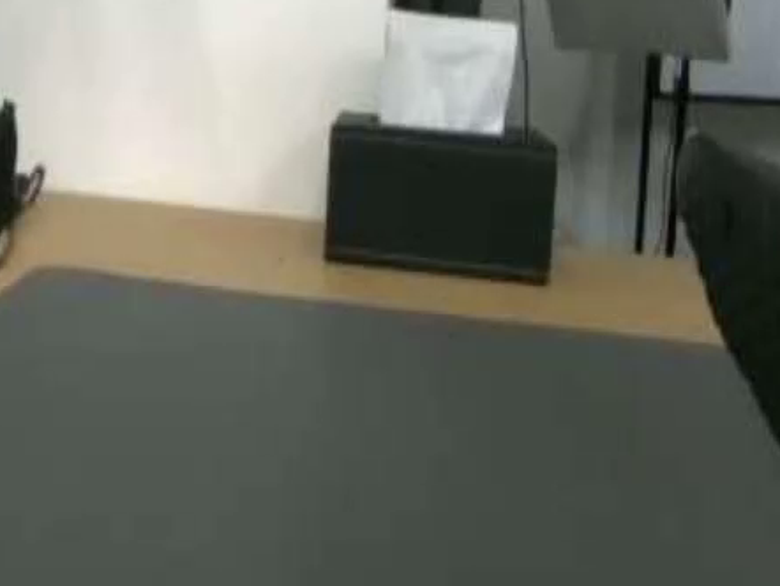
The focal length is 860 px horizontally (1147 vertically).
Question: What is the longest dimension of the tissue box located at x=429, y=200?
Answer: About 0.193 m.

